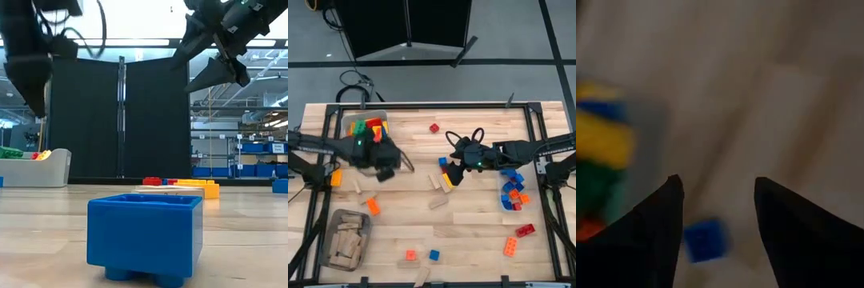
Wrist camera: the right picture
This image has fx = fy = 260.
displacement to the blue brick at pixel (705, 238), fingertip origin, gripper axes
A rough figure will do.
0 cm left, then 10 cm down, then 9 cm forward.
